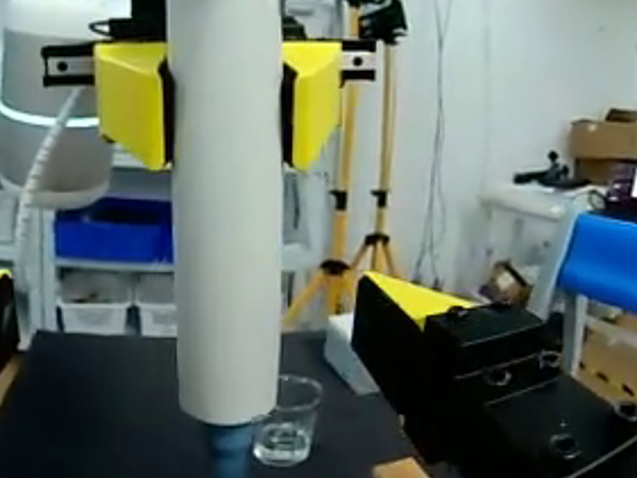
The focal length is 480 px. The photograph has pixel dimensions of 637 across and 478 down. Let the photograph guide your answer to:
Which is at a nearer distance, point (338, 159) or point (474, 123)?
point (338, 159)

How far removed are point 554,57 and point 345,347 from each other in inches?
124.53

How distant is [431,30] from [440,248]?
127.6 centimetres

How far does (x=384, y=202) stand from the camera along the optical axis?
217.3 cm

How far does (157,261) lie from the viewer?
1.79 m

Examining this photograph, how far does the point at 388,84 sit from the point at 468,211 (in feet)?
3.77

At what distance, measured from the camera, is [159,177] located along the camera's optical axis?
7.353 feet

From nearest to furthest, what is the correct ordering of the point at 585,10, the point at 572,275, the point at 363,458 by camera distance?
1. the point at 572,275
2. the point at 363,458
3. the point at 585,10

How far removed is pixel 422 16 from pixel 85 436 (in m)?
2.69

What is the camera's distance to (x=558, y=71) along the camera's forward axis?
9.894 ft

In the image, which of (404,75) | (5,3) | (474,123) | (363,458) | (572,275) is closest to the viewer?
(572,275)

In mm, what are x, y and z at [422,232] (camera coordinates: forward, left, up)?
(2797, -616, 18)

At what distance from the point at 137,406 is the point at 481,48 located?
2.86 metres

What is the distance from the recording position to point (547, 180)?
2371 millimetres

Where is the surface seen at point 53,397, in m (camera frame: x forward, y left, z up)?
(0.494, 0.296, -0.211)

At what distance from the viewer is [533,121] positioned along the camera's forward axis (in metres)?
2.99

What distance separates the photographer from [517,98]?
2.90 m

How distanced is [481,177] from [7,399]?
2855 millimetres

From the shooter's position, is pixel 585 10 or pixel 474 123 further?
pixel 585 10

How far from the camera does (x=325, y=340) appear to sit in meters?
0.77

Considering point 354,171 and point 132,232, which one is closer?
point 132,232

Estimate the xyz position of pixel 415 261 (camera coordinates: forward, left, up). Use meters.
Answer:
(2.830, -0.583, -0.153)

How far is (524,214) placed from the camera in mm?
2294
